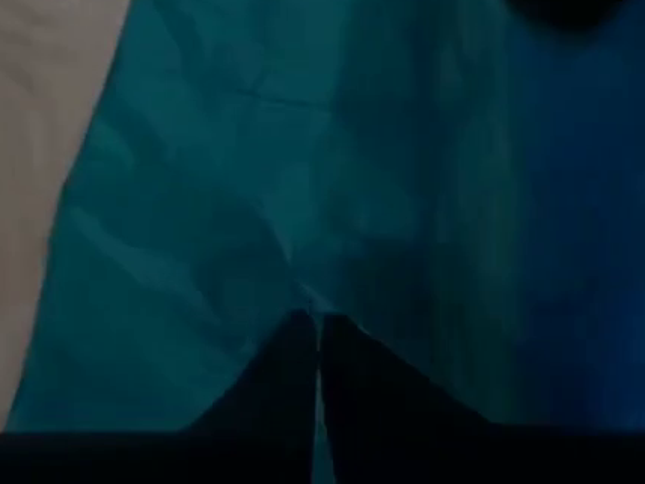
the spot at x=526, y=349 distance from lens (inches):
6
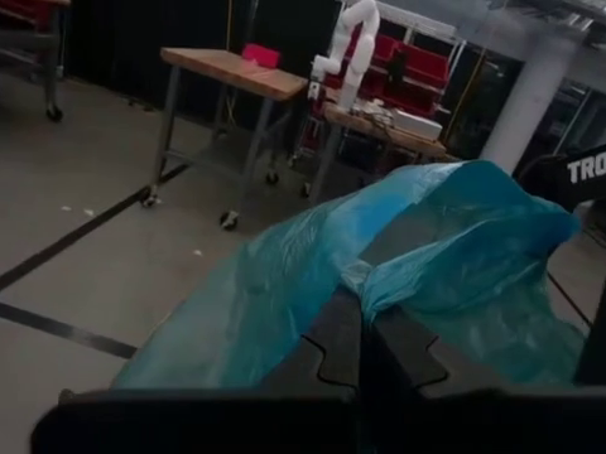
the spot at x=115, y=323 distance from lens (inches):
69
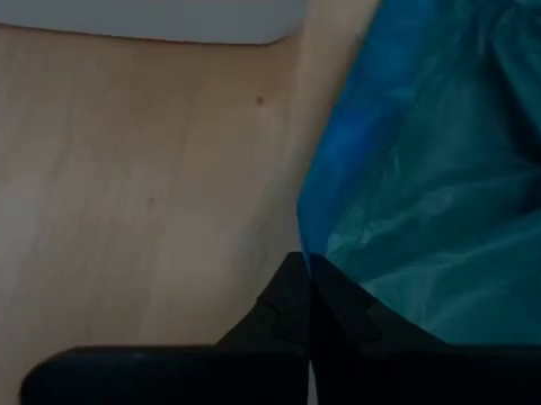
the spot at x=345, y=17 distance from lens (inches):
8
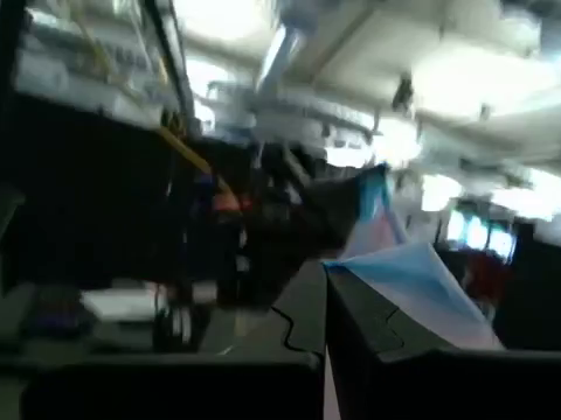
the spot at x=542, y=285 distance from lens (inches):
45
